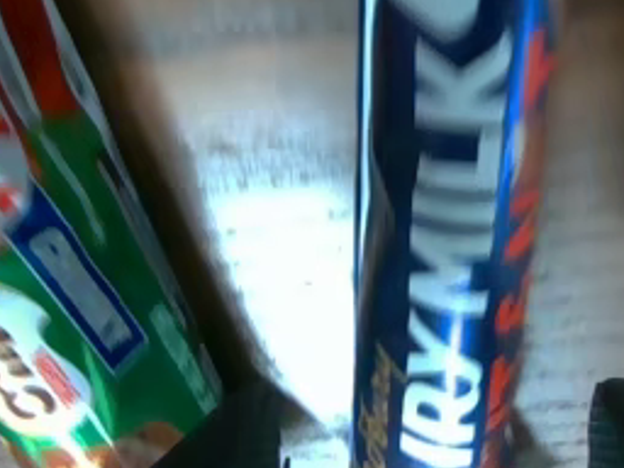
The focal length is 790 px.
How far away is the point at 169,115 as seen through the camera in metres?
0.120

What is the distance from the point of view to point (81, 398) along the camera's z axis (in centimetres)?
11.4

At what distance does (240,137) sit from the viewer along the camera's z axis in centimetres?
11.9

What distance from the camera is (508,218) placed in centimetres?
8.4

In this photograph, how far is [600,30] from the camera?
0.324 ft

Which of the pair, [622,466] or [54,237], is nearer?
[622,466]

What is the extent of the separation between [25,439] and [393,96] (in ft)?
0.234

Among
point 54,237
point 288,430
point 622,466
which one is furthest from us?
point 288,430

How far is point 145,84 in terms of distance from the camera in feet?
0.388

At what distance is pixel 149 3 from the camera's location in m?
0.113

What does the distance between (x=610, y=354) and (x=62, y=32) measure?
0.307ft

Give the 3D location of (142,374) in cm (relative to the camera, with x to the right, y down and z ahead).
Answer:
(-2.4, 2.0, 12.0)

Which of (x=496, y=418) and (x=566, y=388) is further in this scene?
(x=566, y=388)

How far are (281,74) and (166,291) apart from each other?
0.038 metres

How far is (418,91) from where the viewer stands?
8.0 cm

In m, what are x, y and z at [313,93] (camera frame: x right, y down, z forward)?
(0.000, -0.020, 0.113)

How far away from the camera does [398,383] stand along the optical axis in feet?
0.324

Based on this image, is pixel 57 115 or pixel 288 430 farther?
pixel 288 430

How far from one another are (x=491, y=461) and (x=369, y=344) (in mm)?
22

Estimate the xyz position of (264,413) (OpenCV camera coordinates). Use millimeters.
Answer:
(-5, 19, 91)

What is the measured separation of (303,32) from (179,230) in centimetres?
3.9

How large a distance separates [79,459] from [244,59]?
0.060 meters

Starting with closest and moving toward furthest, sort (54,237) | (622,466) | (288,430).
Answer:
1. (622,466)
2. (54,237)
3. (288,430)
